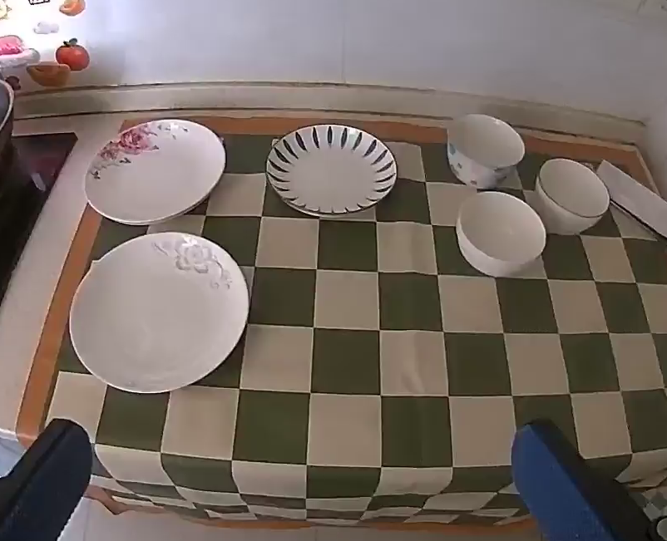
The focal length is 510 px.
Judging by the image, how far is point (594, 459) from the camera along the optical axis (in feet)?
1.64

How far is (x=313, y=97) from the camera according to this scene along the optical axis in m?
0.78

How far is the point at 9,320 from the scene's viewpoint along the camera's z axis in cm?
55.8

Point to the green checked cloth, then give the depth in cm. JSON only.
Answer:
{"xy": [379, 356], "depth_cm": 56.3}

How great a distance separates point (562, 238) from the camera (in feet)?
2.22

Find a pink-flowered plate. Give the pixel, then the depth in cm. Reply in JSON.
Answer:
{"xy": [155, 171], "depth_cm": 71.0}

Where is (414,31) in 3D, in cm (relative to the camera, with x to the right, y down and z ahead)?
(12.1, -34.8, 68.8)

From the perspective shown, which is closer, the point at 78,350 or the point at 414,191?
the point at 78,350

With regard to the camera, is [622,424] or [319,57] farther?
[319,57]

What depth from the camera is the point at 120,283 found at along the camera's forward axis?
1.929 ft

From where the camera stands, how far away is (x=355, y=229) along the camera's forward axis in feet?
2.18

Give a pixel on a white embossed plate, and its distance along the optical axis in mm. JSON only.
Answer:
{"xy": [157, 311], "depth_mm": 578}

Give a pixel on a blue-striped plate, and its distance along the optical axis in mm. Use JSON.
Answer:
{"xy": [332, 169], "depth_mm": 726}

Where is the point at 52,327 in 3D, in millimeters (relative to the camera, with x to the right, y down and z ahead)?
(-339, 70, 556)

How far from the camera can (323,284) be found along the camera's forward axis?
2.010 ft

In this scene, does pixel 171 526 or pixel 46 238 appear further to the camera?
pixel 171 526

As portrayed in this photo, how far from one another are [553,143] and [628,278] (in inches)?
10.78

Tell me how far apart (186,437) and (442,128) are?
0.60 m

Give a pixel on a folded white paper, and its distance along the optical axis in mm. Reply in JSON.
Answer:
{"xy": [648, 205], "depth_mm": 709}

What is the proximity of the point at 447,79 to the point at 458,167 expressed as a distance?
0.16m

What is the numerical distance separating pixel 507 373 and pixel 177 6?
660 millimetres

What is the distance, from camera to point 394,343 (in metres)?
0.57

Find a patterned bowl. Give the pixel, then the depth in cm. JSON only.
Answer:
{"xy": [485, 149], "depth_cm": 71.3}
